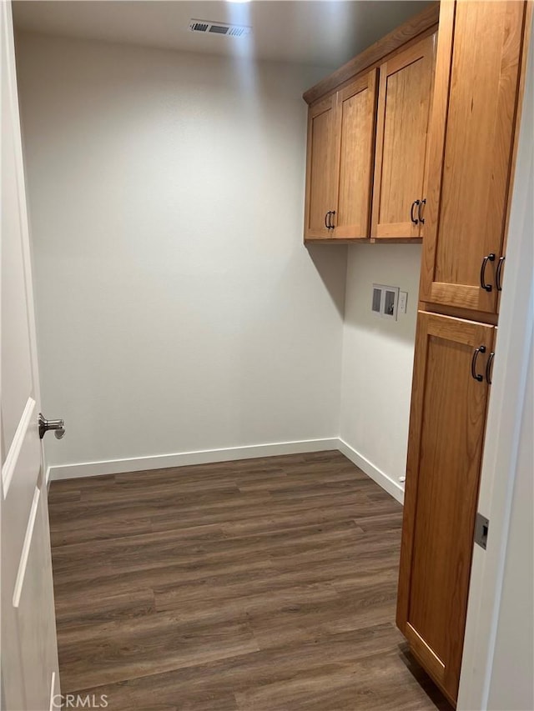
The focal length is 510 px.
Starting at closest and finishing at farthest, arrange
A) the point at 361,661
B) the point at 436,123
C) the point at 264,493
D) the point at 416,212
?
the point at 436,123 < the point at 361,661 < the point at 416,212 < the point at 264,493

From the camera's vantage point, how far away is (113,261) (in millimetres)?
3219

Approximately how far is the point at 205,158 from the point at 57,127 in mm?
878

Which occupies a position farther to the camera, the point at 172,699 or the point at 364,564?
the point at 364,564

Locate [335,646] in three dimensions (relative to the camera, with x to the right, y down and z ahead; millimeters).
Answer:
(265, 1121, 1981)

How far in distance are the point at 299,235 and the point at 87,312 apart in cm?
150

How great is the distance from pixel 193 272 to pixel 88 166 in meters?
0.88

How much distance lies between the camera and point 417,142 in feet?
7.48

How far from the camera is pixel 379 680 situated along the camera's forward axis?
6.01 ft

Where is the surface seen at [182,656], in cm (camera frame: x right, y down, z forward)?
(-32, 113, 193)

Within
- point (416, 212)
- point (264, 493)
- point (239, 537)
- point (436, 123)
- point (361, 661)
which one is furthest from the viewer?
point (264, 493)

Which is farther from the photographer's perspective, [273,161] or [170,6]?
[273,161]

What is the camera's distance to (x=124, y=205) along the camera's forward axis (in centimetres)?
318

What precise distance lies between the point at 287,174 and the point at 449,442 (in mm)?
2440

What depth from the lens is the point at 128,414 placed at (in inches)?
135

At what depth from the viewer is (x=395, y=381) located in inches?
123

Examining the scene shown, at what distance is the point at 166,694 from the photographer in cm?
177

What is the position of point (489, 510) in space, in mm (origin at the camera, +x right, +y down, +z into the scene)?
(363, 254, 841)

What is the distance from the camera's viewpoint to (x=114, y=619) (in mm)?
2113

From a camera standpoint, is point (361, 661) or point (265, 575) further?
point (265, 575)

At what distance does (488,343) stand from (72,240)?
2.58 meters

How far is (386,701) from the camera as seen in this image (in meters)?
1.75

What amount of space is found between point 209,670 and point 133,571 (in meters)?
0.71
